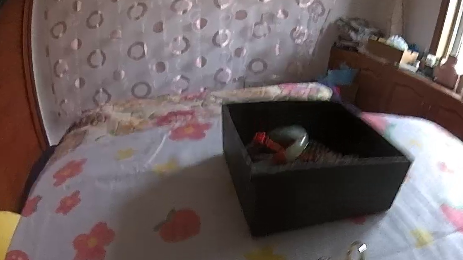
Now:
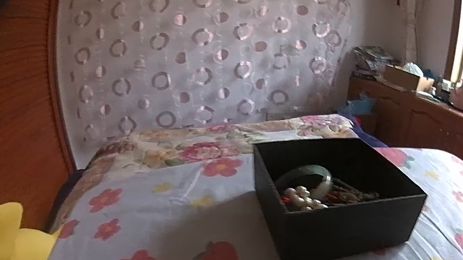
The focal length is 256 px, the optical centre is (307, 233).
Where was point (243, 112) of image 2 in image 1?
[220, 81]
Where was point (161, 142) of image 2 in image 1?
[134, 112]
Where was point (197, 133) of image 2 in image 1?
[171, 102]
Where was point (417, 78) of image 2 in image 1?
[401, 51]
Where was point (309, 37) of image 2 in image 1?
[292, 6]
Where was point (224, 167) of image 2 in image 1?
[193, 130]
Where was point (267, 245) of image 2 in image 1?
[234, 212]
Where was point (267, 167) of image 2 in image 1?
[236, 126]
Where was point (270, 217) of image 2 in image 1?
[237, 180]
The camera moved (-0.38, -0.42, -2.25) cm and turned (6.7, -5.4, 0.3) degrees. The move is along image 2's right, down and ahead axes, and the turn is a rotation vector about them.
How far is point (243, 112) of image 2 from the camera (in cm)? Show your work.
Match in image 1: (220, 81)
Lens distortion: too large to triangulate
Depth ≈ 187.4 cm
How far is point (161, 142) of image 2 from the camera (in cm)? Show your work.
Match in image 1: (134, 112)
Lens distortion: too large to triangulate
Depth ≈ 101.2 cm
